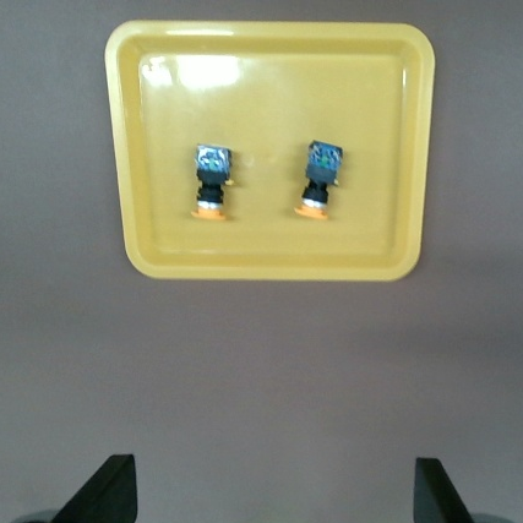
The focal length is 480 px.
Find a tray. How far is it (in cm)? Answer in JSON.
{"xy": [255, 88], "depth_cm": 51.1}
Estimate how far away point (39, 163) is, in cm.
53.5
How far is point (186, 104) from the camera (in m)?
0.52
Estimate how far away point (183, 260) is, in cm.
56.2
